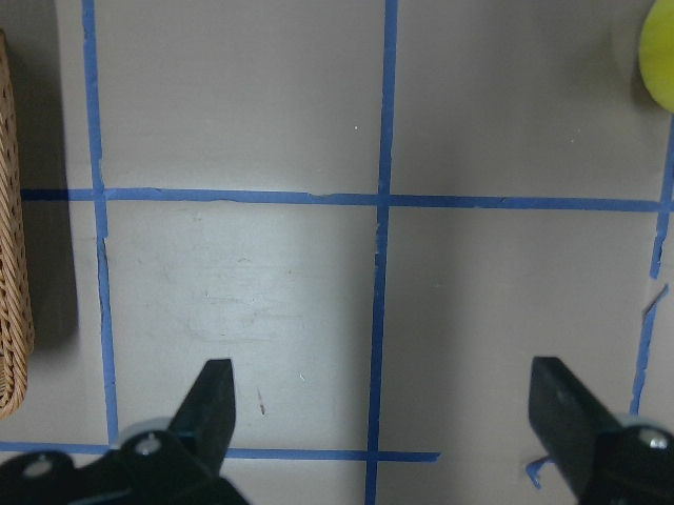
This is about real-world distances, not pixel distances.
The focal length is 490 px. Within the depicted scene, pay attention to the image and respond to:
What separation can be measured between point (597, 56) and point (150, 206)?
384mm

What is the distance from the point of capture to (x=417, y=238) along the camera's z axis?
0.417m

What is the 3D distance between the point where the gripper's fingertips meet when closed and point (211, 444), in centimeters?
5.9

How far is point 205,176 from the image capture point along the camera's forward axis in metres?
0.407

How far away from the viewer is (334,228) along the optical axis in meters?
0.416

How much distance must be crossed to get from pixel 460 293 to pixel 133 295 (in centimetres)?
28.3

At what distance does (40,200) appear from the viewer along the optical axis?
1.342 ft

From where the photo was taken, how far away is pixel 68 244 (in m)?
0.416

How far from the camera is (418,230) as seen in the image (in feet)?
1.365

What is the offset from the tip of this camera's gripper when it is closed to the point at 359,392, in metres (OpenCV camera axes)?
(0.001, 0.089, 0.283)

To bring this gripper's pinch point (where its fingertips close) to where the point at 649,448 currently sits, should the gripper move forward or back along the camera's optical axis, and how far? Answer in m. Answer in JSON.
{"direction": "back", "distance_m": 0.064}

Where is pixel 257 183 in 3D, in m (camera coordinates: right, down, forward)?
(-0.073, -0.056, 0.408)

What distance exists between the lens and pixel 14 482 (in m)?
0.088

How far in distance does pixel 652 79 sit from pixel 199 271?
1.271 ft

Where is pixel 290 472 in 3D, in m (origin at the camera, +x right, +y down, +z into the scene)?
(-0.052, 0.206, 0.456)

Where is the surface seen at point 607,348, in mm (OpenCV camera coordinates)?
(232, 87, 436)

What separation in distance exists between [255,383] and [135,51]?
11.59 inches

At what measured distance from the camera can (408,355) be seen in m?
0.436

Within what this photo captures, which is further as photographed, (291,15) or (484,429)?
(484,429)

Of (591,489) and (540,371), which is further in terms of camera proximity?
(540,371)

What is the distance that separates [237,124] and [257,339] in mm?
184

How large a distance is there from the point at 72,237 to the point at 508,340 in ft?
1.264

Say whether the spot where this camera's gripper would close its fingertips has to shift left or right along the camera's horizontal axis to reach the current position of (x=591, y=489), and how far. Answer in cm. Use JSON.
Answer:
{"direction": "right", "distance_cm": 2.7}

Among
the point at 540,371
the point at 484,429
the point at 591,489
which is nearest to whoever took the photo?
the point at 591,489

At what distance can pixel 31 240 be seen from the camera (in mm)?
415

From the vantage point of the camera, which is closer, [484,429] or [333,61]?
[333,61]

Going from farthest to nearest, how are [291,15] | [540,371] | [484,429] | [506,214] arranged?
[484,429], [506,214], [291,15], [540,371]
